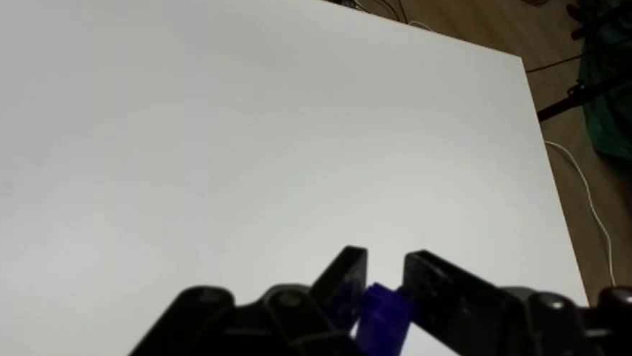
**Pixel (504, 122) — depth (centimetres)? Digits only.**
62.7

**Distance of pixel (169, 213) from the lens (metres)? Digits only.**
0.354

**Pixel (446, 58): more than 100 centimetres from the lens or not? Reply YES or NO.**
NO

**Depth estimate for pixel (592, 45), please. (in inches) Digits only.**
104.6

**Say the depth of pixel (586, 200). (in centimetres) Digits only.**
221.2

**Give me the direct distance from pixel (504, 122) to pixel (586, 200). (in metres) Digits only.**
1.824

